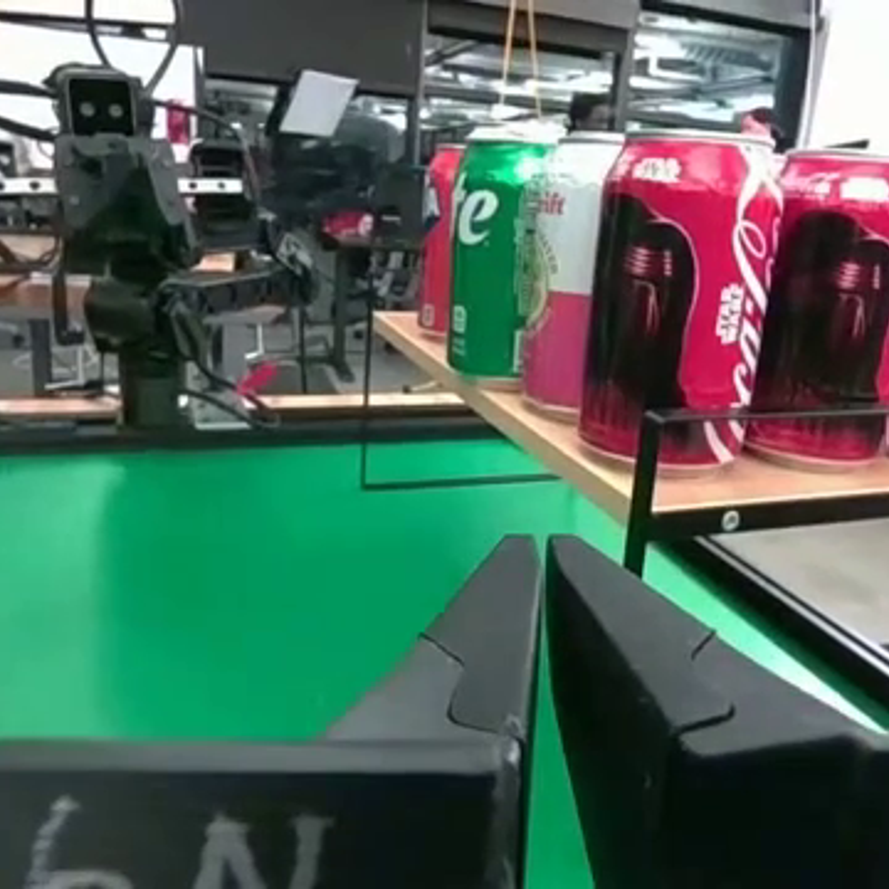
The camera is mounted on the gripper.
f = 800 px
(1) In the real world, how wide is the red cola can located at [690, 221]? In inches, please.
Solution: 2.4 in.
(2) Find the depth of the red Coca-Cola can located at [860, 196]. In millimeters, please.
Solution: 305 mm.
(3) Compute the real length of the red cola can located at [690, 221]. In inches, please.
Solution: 3.7 in.
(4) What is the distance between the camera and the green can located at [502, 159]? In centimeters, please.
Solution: 39.0 cm.
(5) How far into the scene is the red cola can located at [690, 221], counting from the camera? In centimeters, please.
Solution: 27.2 cm.
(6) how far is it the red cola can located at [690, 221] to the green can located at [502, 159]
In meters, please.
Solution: 0.146 m.
